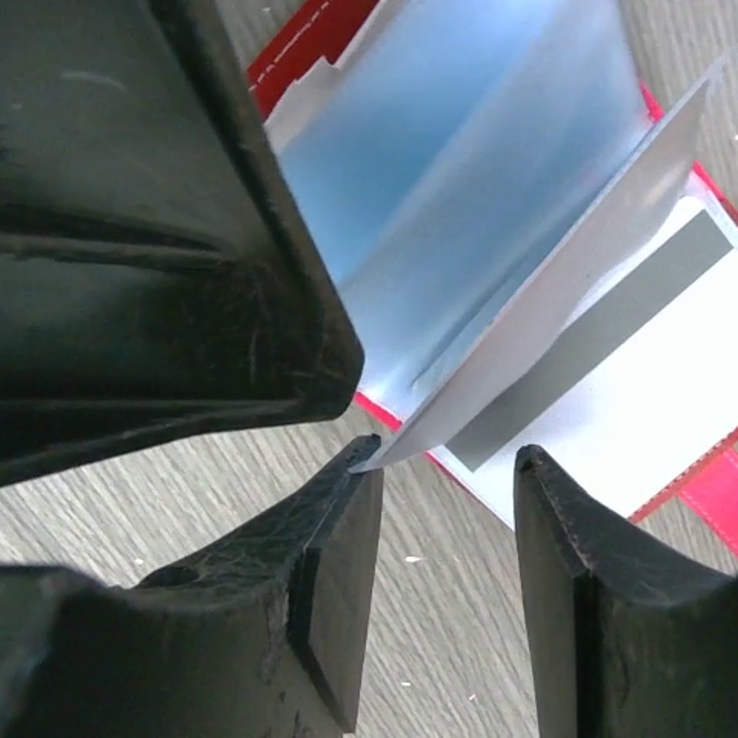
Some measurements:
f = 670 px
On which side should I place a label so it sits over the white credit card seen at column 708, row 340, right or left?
right
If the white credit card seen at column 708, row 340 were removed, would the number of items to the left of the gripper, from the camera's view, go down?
no
